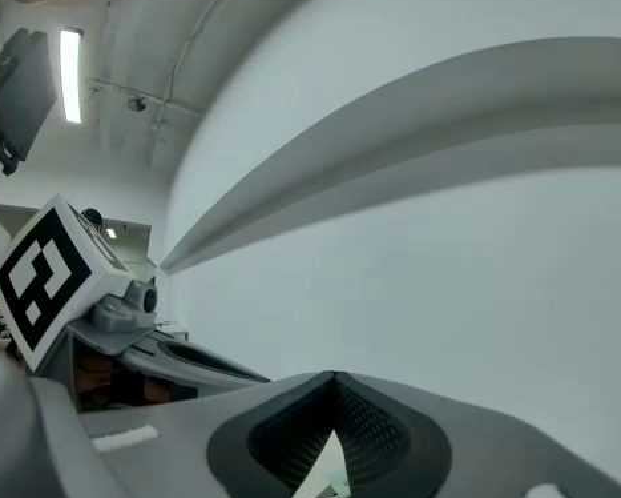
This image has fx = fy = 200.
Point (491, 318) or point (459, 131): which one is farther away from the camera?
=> point (459, 131)
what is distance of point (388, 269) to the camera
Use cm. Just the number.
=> 39.9
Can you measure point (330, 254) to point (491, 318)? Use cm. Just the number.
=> 39.2
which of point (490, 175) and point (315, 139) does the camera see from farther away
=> point (315, 139)
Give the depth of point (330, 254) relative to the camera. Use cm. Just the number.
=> 52.8
